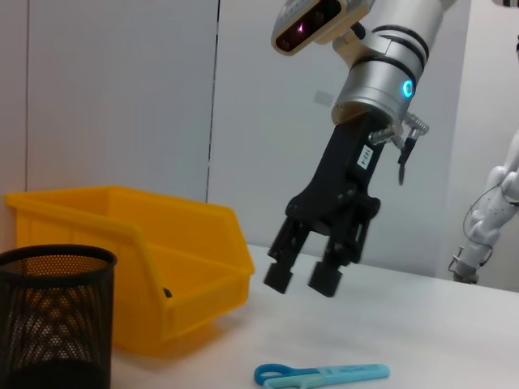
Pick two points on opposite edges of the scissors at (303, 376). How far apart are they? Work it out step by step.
Real size ≈ 12.3 cm
Opposite edges: (254, 376), (388, 376)
Size in pixels = 388 - 254 = 134 px
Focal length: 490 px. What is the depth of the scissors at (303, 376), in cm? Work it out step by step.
Distance from the camera = focal length · real size / size in pixels = 490 · 12.3 / 134 = 45.0 cm
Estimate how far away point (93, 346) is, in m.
0.349
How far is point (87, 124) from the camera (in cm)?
59.4
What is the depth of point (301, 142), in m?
0.830
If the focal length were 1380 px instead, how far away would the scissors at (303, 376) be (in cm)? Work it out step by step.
Distance from the camera = focal length · real size / size in pixels = 1380 · 12.3 / 134 = 126.7 cm
